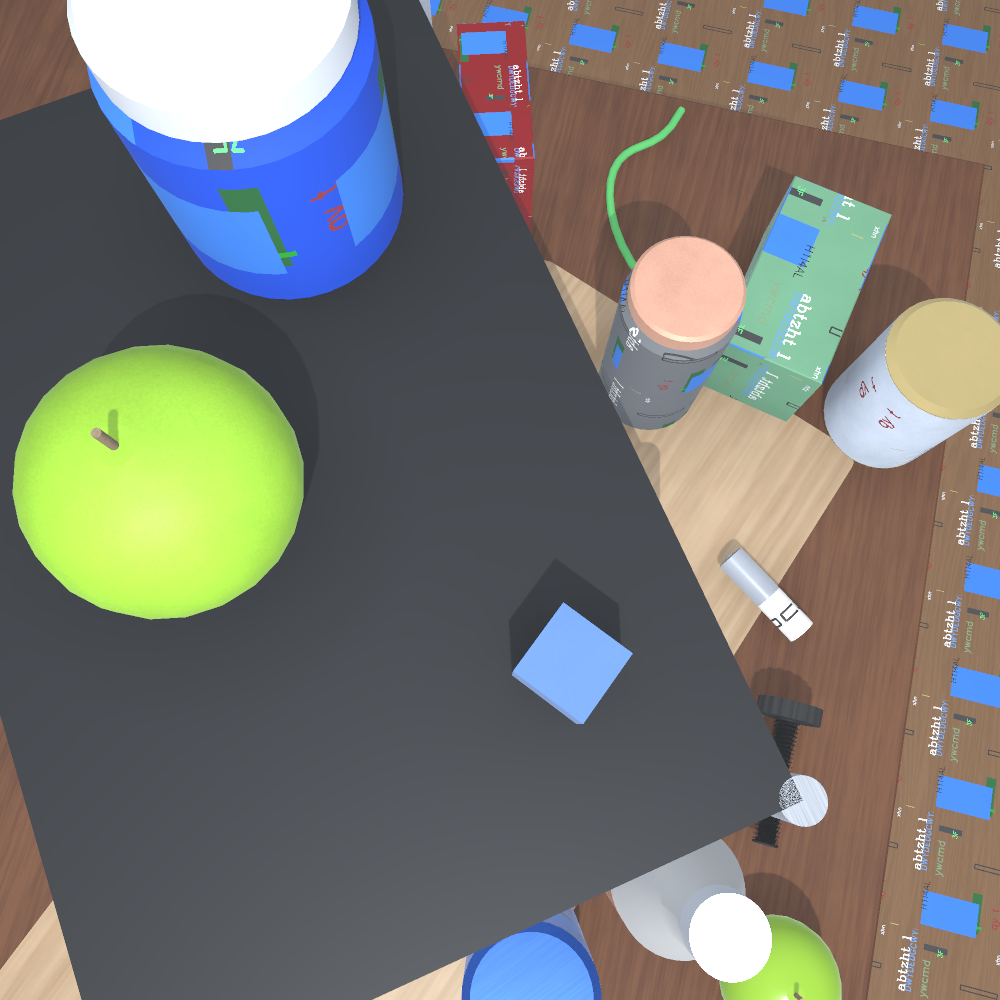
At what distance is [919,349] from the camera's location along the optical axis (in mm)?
512

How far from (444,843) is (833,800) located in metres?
0.378

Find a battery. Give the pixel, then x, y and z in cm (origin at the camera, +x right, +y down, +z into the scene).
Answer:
(766,594), at (16.8, 6.0, 57.1)

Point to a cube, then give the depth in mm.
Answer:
[571, 664], 255 mm

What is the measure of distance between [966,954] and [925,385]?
45.24 inches

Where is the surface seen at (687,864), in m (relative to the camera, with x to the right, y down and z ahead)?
(0.080, 0.156, 0.386)

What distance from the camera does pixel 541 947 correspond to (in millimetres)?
427

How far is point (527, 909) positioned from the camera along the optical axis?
263 millimetres

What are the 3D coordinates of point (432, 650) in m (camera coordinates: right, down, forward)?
(-0.021, 0.047, 0.280)

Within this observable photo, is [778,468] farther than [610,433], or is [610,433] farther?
[778,468]

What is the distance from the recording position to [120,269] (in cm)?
31.1

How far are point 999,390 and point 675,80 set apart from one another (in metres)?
1.334

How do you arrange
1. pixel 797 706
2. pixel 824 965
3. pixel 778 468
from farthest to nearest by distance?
1. pixel 778 468
2. pixel 797 706
3. pixel 824 965

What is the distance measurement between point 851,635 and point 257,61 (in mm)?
504

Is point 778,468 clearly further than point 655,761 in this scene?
Yes

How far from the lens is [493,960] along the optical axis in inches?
16.76

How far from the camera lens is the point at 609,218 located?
65.1 cm

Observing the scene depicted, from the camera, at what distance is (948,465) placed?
4.816ft

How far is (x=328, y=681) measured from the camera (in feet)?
0.913
